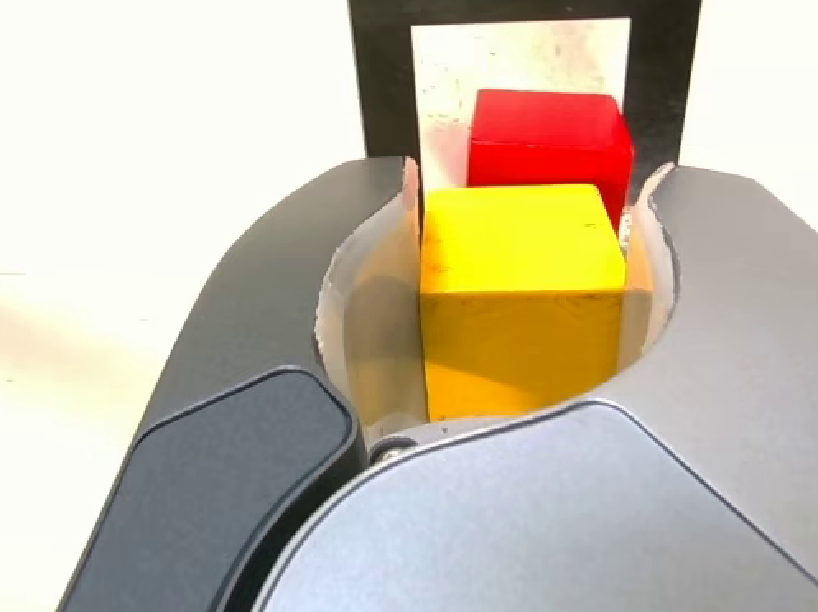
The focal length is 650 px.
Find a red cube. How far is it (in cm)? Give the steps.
Pixel: (550, 143)
Edge pixels: (469, 135), (631, 167)
Size in pixels = √((631 − 469)² + (167 − 135)²) = 165 px
Physical size ≈ 3.9 cm
Distance = focal length × physical size / size in pixels = 650 × 3.9 / 165 = 15.4 cm
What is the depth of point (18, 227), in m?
0.241
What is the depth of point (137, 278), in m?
0.245
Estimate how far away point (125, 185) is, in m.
0.223
